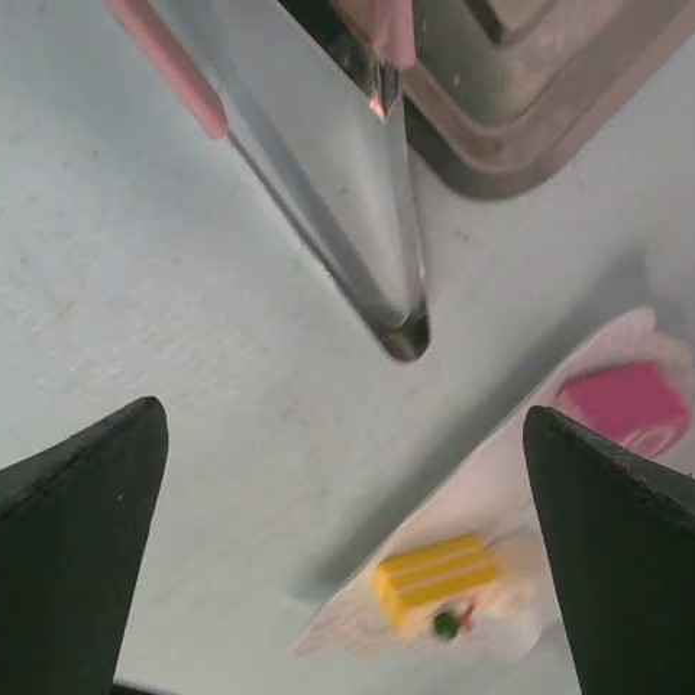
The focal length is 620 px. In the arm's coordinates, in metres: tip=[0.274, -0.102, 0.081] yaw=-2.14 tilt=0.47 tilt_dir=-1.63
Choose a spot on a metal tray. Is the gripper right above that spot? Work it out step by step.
Metal tray: at (556, 87)
Going straight down, the gripper lands at: (246, 271)
Error right in the picture ≈ 0.110 m
Error up in the picture ≈ 0.047 m
Picture right, in the arm's axes = (cos(yaw), sin(yaw)) = (cos(-2.14), sin(-2.14)) = (-0.539, -0.842)
Picture up, in the arm's axes = (-sin(yaw), cos(yaw)) = (0.842, -0.539)
Move = error right × picture right + error up × picture up = 0.110 × (-0.539, -0.842) + 0.047 × (0.842, -0.539) = (-0.020, -0.118) m
Goal = tip + move = (0.274, -0.102) + (-0.020, -0.118) = (0.254, -0.220) m
Length of the move = √((-0.020)² + (-0.118)²) = 0.120 m
Lined up (within 0.02 m)? 0.120 ≥ 0.02, so no
